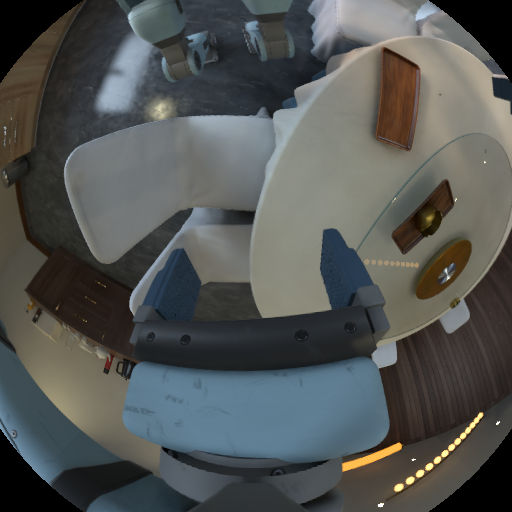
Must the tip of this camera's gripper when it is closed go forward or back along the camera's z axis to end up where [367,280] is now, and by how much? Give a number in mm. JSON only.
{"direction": "back", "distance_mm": 55}

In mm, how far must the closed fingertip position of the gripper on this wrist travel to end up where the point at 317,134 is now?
388

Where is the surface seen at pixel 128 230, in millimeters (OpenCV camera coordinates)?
(-408, -82, 495)

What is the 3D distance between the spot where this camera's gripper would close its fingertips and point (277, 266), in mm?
506

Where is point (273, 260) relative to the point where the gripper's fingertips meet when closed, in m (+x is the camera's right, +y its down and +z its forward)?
(0.059, 0.013, 0.482)

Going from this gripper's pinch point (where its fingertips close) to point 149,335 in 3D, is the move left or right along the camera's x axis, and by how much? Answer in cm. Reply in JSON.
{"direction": "left", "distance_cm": 4.5}

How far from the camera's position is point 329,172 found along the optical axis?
0.41 metres

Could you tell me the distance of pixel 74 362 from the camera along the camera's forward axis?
118.8 cm

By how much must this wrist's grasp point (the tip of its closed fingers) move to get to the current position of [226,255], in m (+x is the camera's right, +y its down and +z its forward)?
(-0.157, -0.005, 0.853)

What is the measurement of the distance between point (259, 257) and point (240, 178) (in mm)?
344

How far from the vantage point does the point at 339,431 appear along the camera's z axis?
0.101 feet

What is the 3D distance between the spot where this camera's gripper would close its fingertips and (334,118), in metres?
0.41

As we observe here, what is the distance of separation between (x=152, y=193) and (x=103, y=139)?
28.2 cm

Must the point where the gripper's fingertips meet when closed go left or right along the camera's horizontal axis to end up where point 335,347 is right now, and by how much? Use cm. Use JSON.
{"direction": "right", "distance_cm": 2.7}

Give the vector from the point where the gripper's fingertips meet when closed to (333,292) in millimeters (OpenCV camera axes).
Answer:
(47, 20, -28)

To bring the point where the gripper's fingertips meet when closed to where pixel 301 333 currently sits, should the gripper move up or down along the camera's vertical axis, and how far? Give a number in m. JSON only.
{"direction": "down", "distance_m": 0.024}

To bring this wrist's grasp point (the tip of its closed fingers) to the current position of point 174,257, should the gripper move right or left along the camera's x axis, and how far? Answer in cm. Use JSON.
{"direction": "left", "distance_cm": 5.4}

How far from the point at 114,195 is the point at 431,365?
436.8 cm

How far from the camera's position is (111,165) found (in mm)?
354

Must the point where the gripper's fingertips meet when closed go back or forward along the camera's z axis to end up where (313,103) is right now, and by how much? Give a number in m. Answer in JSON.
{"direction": "forward", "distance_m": 0.172}
